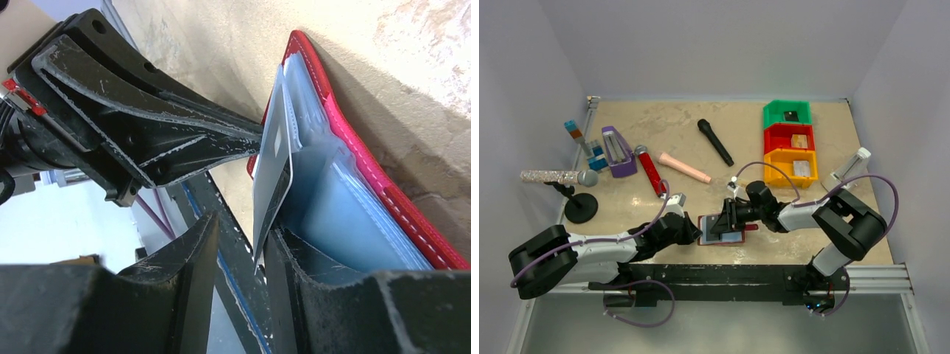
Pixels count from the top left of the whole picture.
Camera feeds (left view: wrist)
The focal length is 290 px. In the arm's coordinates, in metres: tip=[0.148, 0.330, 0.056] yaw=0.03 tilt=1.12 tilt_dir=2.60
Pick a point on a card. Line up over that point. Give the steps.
Card: at (273, 173)
Where the gripper would land: (303, 198)
Gap right in the image: about 0.014 m, ignoring height (the point only appears left of the landing spot because of the viewpoint)
Gap up in the image: about 0.025 m
Image right, in the arm's axes = (cos(yaw), sin(yaw)) = (cos(0.03), sin(0.03)) = (1.000, 0.030)
Image up, in the arm's axes = (-sin(yaw), cos(yaw)) = (-0.030, 1.000)
Move = gap right * image right + gap up * image up = 0.014 * (1.000, 0.030) + 0.025 * (-0.030, 1.000) = (0.013, 0.025) m
Goal = tip + move = (0.148, 0.330) + (0.013, 0.025) = (0.161, 0.355) m
Length of the move = sqrt(0.013^2 + 0.025^2) = 0.028 m
Lined up already (within 0.02 m)? 0.028 >= 0.02, so no
